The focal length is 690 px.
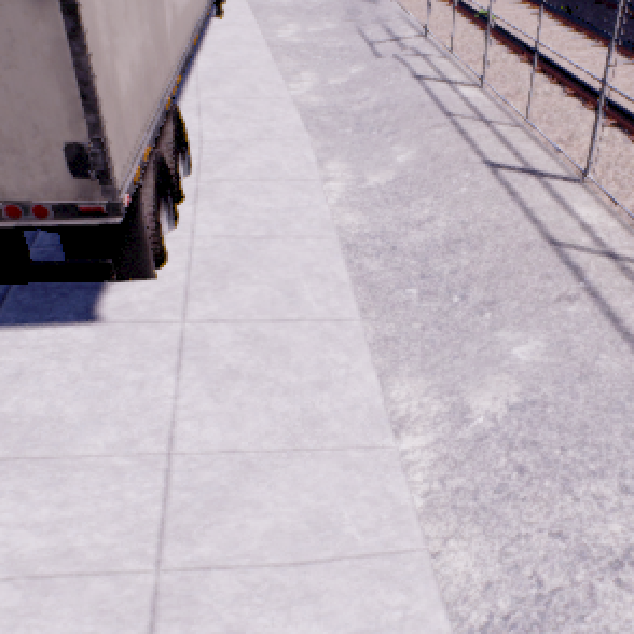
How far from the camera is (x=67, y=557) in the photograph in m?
3.36

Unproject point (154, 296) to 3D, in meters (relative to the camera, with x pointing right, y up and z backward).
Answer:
(-1.15, 0.14, -5.36)

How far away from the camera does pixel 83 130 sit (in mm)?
4130

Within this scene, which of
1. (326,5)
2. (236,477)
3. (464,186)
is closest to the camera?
(236,477)

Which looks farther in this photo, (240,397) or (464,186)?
(464,186)

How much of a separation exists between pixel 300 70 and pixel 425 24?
10.5 ft

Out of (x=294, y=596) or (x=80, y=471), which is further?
(x=80, y=471)

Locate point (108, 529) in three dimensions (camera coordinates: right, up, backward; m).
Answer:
(-0.97, -1.03, -3.48)

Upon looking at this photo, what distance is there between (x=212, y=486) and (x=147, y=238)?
233 cm

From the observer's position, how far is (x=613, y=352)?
4763 millimetres

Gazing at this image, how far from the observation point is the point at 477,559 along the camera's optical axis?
353 cm

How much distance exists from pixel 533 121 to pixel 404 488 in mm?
7181

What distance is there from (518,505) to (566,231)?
142 inches

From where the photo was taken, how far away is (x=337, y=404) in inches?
165

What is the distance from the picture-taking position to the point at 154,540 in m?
3.41

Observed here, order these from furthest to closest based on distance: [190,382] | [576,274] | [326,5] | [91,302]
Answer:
[326,5]
[576,274]
[91,302]
[190,382]

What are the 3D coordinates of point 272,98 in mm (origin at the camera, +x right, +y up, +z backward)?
(-523, 3013, -9875)

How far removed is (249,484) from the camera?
3.68 metres

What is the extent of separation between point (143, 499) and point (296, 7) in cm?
1787

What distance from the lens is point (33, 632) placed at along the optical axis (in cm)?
304

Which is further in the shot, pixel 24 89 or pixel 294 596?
pixel 24 89

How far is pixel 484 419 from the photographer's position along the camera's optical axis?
4.34 m

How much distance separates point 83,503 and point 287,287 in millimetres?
2315
